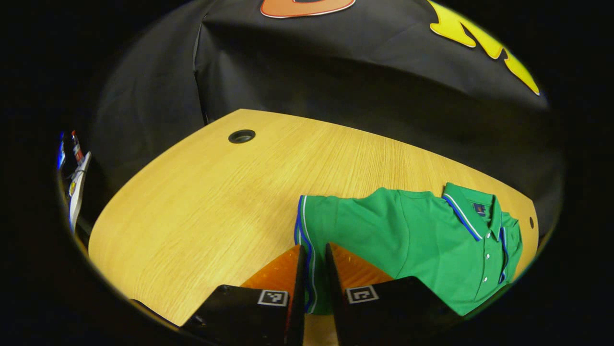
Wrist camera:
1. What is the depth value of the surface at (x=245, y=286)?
Around 7.0 cm
